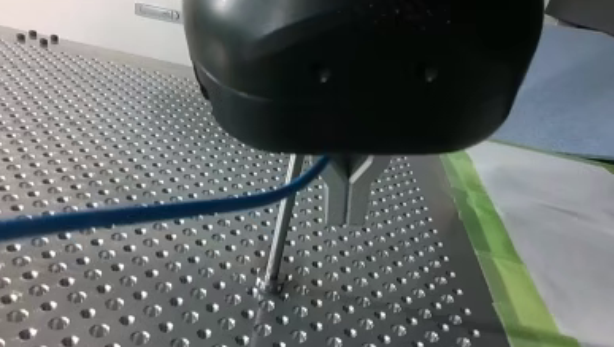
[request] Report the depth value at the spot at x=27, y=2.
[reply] 1.096 meters.
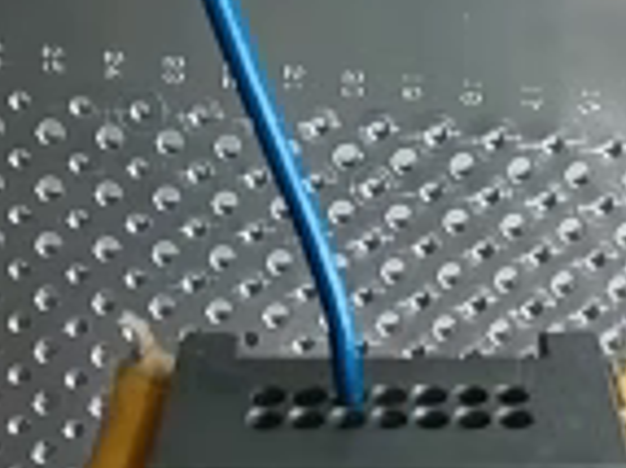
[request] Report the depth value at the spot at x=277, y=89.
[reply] 0.439 meters.
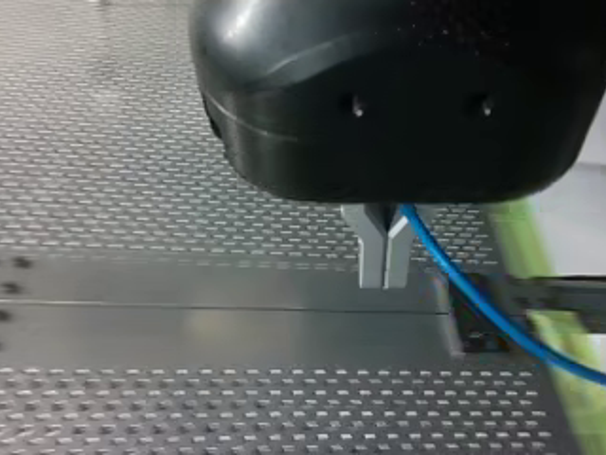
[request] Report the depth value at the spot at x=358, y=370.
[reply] 0.520 meters.
